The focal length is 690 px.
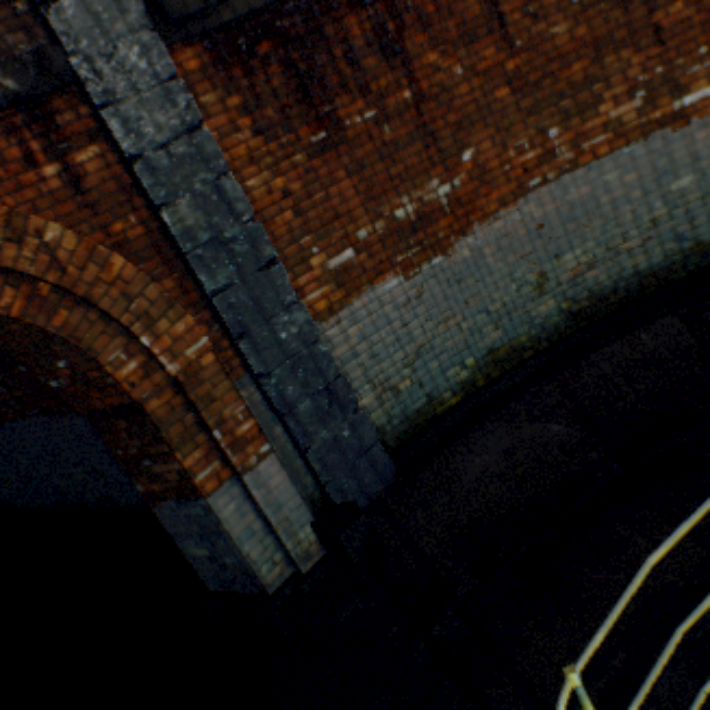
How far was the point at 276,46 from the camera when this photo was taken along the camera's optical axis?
18.9 ft

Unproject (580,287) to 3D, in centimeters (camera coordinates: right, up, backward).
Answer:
(235, 71, -698)

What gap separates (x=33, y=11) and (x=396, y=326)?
3.73m

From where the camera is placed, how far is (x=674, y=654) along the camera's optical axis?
13.9 ft

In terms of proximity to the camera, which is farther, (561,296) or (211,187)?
(561,296)

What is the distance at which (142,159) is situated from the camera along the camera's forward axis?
524 cm

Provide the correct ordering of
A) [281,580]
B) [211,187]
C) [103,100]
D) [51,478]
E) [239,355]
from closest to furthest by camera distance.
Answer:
[103,100] < [211,187] < [239,355] < [281,580] < [51,478]

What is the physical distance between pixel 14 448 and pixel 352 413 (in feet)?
16.7

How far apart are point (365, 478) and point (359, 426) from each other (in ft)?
1.62

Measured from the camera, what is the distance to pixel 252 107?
5.77 m

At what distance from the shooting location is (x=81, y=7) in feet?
16.3

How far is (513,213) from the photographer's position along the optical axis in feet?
21.8

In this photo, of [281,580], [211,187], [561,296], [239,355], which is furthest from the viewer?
[561,296]

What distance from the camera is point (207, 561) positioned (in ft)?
21.2

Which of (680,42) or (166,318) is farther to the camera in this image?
(680,42)

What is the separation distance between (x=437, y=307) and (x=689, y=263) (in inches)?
108

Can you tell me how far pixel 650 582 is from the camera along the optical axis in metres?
4.77

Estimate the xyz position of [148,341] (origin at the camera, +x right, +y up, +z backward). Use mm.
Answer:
(-1529, 111, -5390)

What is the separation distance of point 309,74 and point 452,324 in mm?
2629

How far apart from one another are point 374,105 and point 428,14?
0.93 metres

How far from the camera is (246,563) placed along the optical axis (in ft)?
20.1

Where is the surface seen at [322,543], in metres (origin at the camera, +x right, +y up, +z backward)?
(-0.26, -1.67, -6.28)
